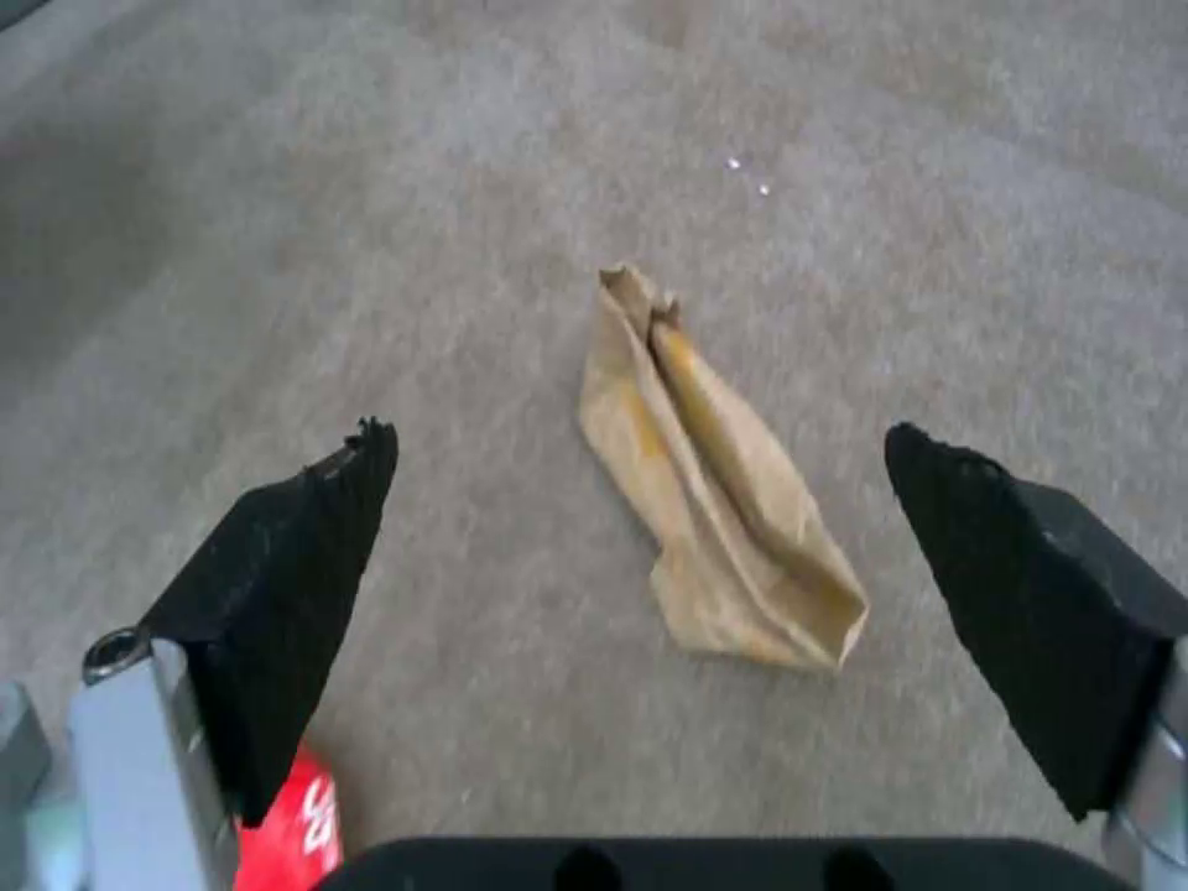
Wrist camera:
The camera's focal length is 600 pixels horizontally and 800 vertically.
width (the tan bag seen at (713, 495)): 7.9cm
